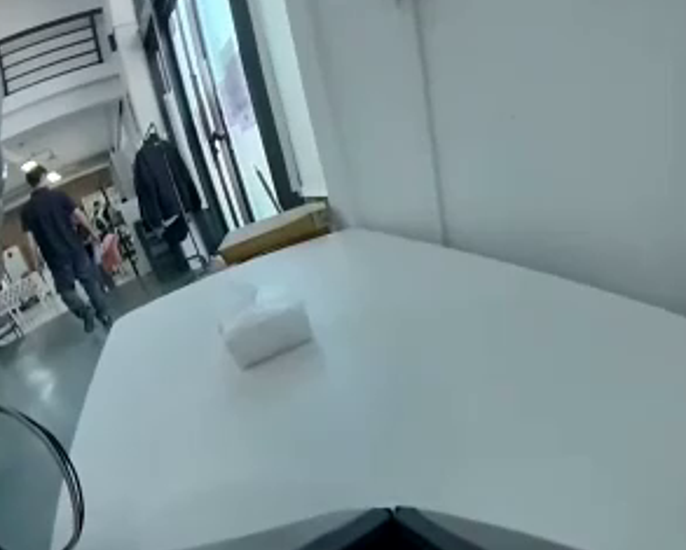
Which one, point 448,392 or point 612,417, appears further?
point 448,392

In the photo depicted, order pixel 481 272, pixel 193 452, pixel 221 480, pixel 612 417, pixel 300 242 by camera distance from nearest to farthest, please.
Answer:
pixel 612 417, pixel 221 480, pixel 193 452, pixel 481 272, pixel 300 242

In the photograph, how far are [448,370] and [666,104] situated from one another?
1.238 ft

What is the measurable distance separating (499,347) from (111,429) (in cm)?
40.5

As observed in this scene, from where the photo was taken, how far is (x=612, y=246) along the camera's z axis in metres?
0.385

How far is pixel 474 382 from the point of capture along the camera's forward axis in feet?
0.859

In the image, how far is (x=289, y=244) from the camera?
881 millimetres

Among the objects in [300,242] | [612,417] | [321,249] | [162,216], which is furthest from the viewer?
[162,216]

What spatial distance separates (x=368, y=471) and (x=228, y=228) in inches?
120.33

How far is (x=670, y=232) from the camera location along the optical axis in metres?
0.313

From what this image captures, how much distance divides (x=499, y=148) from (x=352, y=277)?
295mm

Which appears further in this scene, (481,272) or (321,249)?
(321,249)

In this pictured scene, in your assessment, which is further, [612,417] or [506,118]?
[506,118]

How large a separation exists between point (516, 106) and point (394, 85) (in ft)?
0.832

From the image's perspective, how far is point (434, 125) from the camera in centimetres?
58.1

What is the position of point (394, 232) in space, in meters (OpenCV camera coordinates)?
(0.110, -0.093, 0.768)

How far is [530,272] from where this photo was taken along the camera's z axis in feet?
1.391

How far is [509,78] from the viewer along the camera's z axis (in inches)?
17.18

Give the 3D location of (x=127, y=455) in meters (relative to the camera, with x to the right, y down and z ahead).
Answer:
(-0.207, 0.157, 0.284)

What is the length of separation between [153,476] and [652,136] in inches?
23.67

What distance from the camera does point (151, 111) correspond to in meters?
3.522

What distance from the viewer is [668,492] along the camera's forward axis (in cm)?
12.2

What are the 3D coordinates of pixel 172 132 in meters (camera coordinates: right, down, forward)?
(-1.696, -1.433, 3.408)
